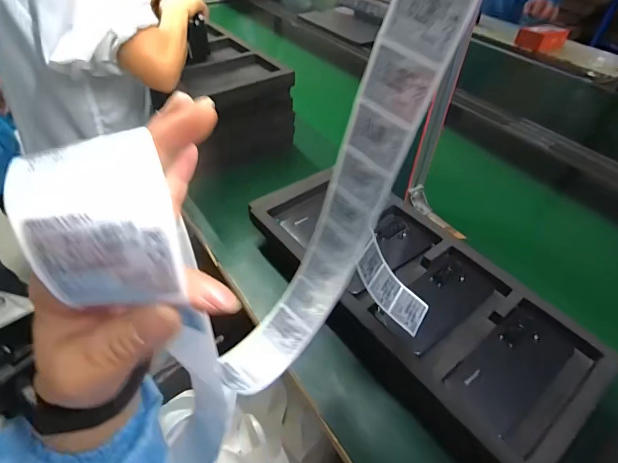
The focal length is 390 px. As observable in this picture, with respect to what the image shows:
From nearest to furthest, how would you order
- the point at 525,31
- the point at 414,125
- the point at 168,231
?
the point at 168,231 → the point at 414,125 → the point at 525,31

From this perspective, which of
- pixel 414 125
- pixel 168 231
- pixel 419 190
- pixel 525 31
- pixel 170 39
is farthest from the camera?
pixel 525 31

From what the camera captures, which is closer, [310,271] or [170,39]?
[310,271]

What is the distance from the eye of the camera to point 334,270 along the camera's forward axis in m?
0.344

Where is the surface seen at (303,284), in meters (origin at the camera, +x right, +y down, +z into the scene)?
(-0.005, 0.049, 0.369)

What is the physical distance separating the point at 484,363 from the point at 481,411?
60mm

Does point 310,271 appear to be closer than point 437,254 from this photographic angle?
Yes

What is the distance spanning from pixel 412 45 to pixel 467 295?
0.431 metres

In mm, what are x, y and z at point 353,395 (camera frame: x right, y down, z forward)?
(57, 210, 516)

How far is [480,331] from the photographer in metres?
0.517

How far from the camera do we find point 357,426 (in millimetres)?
501

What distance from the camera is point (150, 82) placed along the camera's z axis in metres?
0.557

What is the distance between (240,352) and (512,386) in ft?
1.082

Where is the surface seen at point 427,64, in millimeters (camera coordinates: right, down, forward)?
(63, -90, 204)

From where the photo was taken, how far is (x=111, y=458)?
0.771 feet

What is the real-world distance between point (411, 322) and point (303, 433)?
34.2 cm

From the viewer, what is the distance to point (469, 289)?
564mm

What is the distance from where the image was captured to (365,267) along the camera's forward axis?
0.424 m

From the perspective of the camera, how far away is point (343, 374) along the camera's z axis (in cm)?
52.6

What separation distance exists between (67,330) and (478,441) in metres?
0.422

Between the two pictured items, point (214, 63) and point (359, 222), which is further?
point (214, 63)

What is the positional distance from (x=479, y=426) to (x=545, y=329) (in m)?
0.169

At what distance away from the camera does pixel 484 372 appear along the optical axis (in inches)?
18.99
